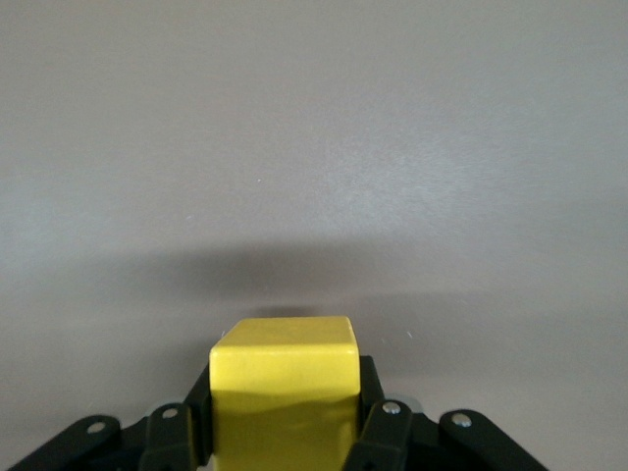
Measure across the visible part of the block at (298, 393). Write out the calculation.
True span ≈ 5.0 cm
Endpoints: (211, 393), (358, 393)
Span in pixels = 358 - 211 = 147 px
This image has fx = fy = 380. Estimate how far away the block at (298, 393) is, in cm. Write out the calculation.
Distance from the camera = focal length · true span / span in pixels = 380 · 5.0 / 147 = 12.9 cm
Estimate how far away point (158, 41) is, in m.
0.227
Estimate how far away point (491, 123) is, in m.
0.217
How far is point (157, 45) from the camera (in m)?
0.227
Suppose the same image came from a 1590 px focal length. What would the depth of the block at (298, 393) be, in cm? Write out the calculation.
Distance from the camera = focal length · true span / span in pixels = 1590 · 5.0 / 147 = 54.1 cm
